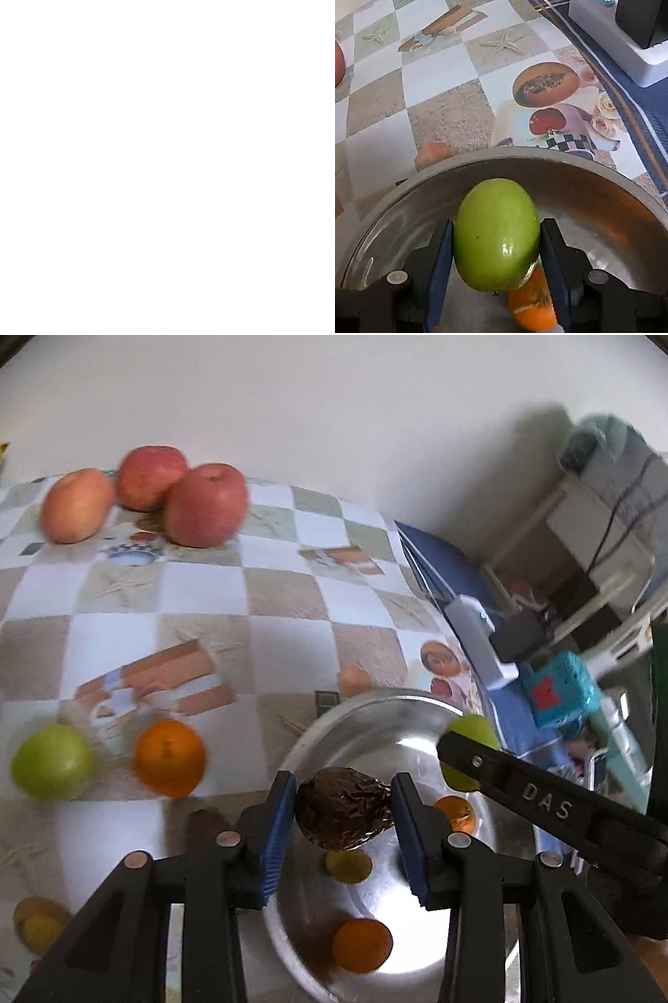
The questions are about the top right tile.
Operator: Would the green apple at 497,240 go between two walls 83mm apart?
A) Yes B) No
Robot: A) Yes
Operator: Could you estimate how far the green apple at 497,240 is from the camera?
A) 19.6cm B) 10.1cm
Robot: B) 10.1cm
